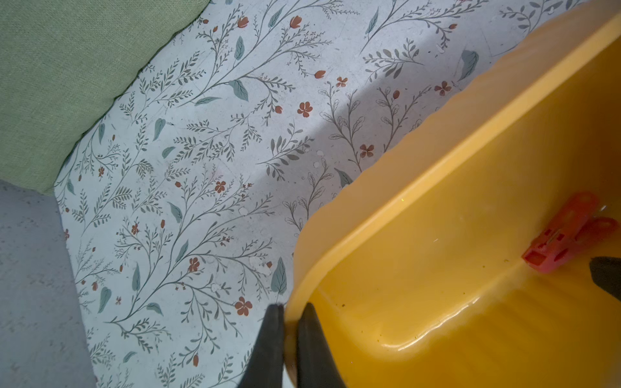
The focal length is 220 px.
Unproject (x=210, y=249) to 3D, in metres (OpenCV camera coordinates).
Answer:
(-0.100, 0.064, 0.258)

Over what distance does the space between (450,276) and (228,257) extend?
8.31 inches

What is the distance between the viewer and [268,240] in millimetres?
236

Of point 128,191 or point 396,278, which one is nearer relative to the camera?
point 396,278

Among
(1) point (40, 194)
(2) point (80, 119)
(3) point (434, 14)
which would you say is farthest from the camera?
(1) point (40, 194)

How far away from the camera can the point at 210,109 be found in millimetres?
288

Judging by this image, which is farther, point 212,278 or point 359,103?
point 212,278

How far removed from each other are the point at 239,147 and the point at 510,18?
0.285 m

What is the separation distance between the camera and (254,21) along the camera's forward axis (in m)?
0.286

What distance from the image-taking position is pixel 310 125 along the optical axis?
0.786 feet

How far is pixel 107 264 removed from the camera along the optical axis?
0.304 m

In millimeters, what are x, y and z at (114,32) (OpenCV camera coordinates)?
(-222, -185, 267)

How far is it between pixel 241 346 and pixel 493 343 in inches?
8.64

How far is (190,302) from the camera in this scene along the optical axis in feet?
0.840

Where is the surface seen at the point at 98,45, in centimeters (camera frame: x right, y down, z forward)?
(-24.2, -17.0, 26.6)

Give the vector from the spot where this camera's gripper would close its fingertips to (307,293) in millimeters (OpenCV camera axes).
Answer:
(4, -21, -27)

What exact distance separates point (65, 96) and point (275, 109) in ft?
0.913

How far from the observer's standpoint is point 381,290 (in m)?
0.151

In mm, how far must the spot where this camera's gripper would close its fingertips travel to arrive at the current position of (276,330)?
33

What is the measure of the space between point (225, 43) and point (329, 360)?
34.7 cm

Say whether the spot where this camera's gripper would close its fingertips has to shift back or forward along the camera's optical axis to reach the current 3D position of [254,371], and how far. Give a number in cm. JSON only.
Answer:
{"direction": "back", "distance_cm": 4.2}

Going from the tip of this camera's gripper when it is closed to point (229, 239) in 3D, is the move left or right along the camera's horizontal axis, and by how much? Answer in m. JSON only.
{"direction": "left", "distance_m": 0.077}

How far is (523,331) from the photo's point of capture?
153 millimetres

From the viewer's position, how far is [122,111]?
13.46 inches

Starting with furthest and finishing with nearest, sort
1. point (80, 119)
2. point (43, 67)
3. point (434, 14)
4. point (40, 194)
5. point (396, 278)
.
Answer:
point (40, 194)
point (80, 119)
point (43, 67)
point (434, 14)
point (396, 278)

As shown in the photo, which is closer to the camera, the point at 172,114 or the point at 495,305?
the point at 495,305

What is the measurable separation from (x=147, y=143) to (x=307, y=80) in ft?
0.794
